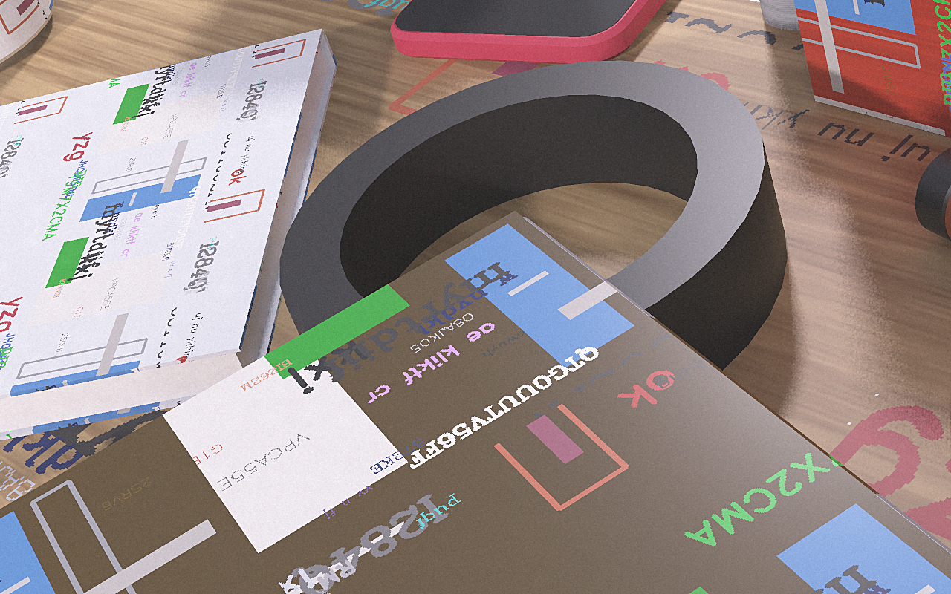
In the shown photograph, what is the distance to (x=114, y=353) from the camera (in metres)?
0.382

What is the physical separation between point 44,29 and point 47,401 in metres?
0.209

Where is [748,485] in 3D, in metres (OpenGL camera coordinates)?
(0.036, -0.024, -0.229)

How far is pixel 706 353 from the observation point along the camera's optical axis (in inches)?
13.10

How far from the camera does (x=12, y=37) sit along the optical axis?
54.0 centimetres

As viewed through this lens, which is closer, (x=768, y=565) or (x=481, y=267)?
(x=768, y=565)

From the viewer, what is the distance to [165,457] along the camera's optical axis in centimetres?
27.0

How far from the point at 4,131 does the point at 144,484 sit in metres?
0.242

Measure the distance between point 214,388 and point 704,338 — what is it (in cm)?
9.9

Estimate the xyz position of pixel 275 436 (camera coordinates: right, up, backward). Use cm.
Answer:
(-3.0, -2.1, -26.6)

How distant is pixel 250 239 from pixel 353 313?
0.399 ft

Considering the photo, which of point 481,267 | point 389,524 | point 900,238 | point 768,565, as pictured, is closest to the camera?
point 768,565

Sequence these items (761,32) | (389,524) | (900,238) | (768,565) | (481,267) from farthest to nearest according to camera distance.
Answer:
(761,32) → (900,238) → (481,267) → (389,524) → (768,565)

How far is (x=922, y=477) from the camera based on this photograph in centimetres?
30.1

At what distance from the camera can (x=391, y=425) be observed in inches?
10.24

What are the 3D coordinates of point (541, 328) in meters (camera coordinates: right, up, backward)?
(0.010, -0.005, -0.268)

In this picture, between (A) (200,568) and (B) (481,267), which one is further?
(B) (481,267)

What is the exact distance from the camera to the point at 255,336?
0.386 meters

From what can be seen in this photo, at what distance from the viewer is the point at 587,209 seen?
0.393m

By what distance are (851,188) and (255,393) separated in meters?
0.153

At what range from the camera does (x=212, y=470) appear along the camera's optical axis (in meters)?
0.264

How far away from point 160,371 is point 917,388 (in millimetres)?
159

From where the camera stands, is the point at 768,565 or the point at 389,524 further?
the point at 389,524
